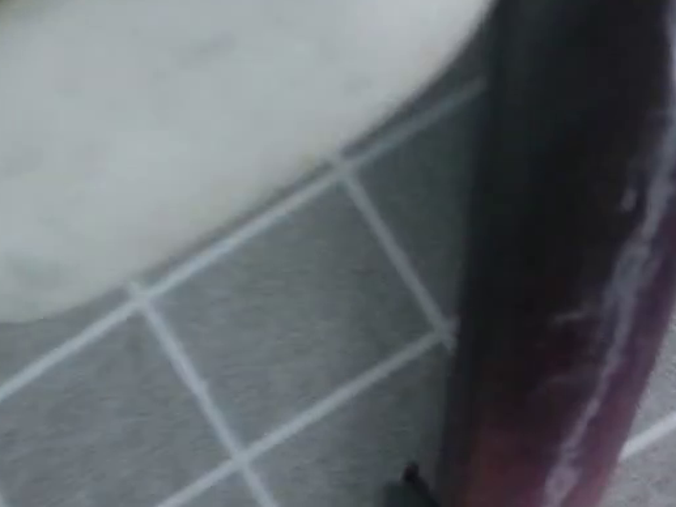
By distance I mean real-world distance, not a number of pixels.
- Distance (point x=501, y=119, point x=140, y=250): 6.7 centimeters
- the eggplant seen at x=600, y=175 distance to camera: 20.1 centimeters
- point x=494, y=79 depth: 21.5 centimeters
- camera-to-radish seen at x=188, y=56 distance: 19.4 centimeters
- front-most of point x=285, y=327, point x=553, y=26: point x=553, y=26
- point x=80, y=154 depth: 19.3 centimeters
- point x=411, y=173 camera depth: 23.9 centimeters
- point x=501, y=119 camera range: 21.0 centimeters
